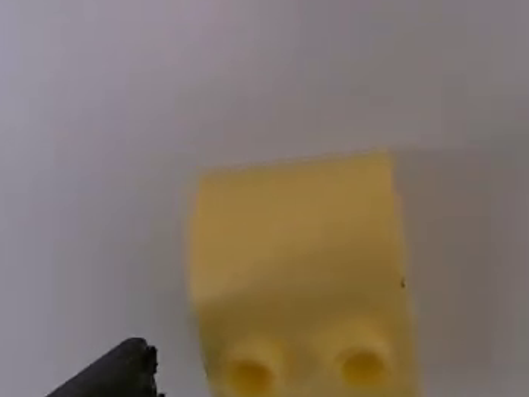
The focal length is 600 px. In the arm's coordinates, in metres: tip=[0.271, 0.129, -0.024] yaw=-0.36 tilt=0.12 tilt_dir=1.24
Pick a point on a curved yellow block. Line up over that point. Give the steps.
Curved yellow block: at (301, 253)
Spot straight below the gripper: (351, 370)
Gap right in the picture ≈ -0.006 m
Gap up in the picture ≈ 0.024 m
Picture right, in the arm's axes = (cos(yaw), sin(yaw)) = (cos(-0.36), sin(-0.36)) = (0.936, -0.352)
Picture up, in the arm's axes = (-sin(yaw), cos(yaw)) = (0.352, 0.936)
Move = gap right × picture right + gap up × picture up = -0.006 × (0.936, -0.352) + 0.024 × (0.352, 0.936) = (0.003, 0.025) m
Goal = tip + move = (0.271, 0.129) + (0.003, 0.025) = (0.274, 0.154) m
Length of the move = √(0.003² + 0.025²) = 0.025 m
Lined up already (within 0.02 m)? 0.025 ≥ 0.02, so no
